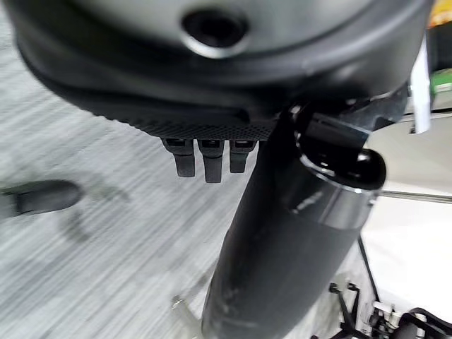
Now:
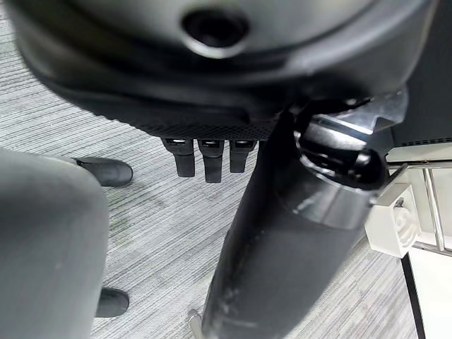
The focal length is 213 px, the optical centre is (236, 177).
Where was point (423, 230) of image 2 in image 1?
hidden
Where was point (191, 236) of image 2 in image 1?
[160, 234]
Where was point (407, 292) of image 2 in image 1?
hidden
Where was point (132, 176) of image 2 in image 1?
[81, 193]
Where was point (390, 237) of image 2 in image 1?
hidden
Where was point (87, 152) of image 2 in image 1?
[21, 179]
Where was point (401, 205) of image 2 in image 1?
hidden
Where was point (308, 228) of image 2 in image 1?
on the gripper
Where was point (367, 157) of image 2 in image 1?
on the gripper
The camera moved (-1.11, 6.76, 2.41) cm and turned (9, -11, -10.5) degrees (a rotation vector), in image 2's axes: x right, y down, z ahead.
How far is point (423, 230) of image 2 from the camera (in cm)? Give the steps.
In image 1: hidden, so can't triangulate
Depth by eye ≈ 100.7 cm
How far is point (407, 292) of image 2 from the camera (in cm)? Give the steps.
In image 1: hidden, so can't triangulate
Depth by eye ≈ 125.2 cm
